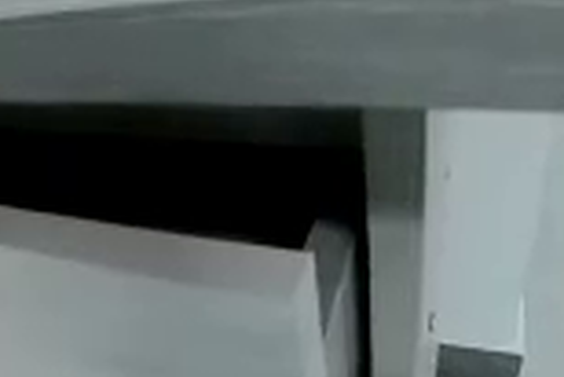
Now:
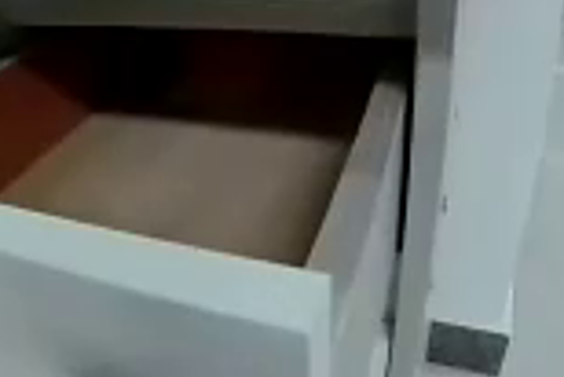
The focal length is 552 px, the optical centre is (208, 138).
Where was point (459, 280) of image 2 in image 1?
[466, 301]
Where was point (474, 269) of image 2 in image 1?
[481, 289]
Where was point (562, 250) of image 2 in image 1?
out of view
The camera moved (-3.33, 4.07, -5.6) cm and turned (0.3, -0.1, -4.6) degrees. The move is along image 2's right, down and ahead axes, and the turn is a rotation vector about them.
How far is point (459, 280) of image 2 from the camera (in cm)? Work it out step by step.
Same point in image 1: (466, 301)
Lens distortion: too large to triangulate
Estimated depth ≈ 69.8 cm
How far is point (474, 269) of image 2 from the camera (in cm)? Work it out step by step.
Same point in image 1: (481, 289)
Lens distortion: too large to triangulate
Estimated depth ≈ 68.0 cm
